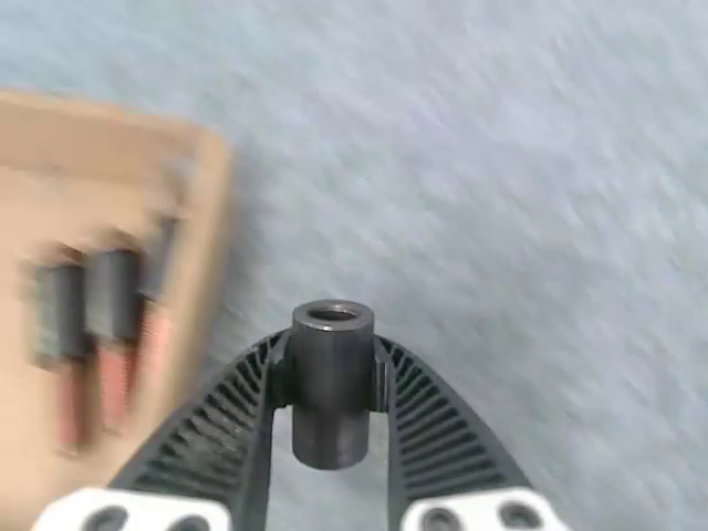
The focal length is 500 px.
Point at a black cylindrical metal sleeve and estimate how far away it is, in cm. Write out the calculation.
Location: (330, 347)
Edges: (293, 385), (371, 385)
Size in pixels = 371 − 293 = 78 px
True size ≈ 1.8 cm
Depth = focal length × true size ÷ size in pixels = 500 × 1.8 ÷ 78 = 11.5 cm
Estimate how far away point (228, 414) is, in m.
0.098
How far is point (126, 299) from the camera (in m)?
0.191
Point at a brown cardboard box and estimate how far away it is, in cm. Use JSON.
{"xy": [77, 160], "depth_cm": 21.4}
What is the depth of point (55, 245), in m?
0.205
